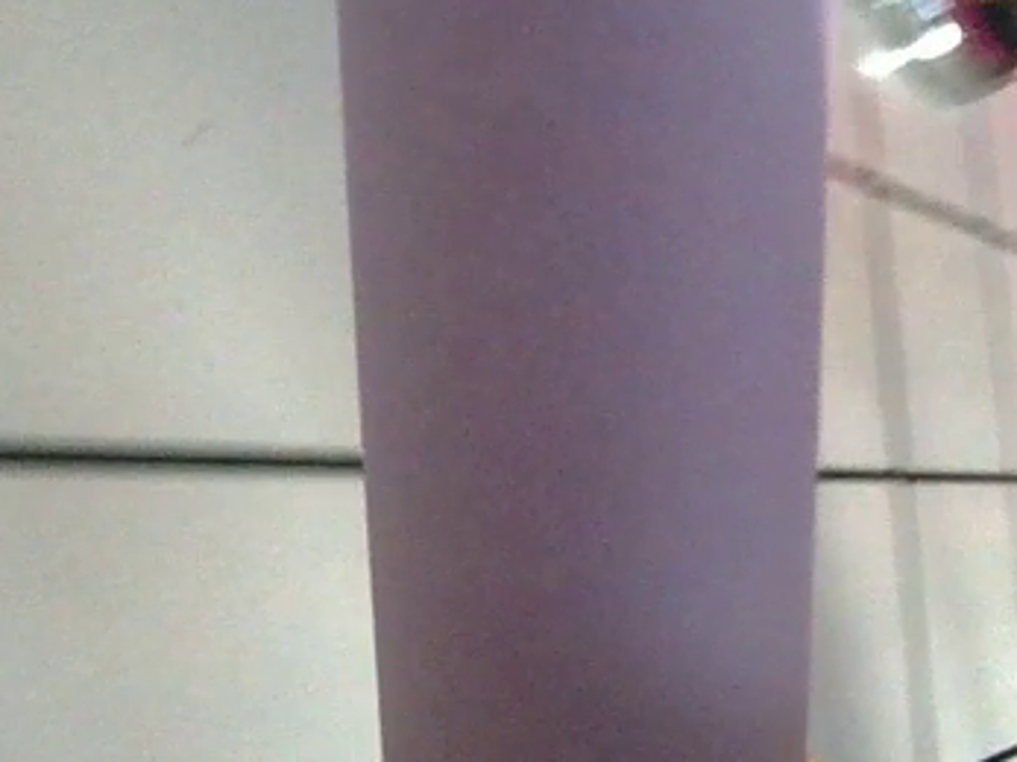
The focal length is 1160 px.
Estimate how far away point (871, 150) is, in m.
0.403
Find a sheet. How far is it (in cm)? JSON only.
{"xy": [590, 347], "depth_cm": 4.6}
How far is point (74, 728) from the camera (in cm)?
17.2
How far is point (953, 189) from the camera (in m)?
0.455
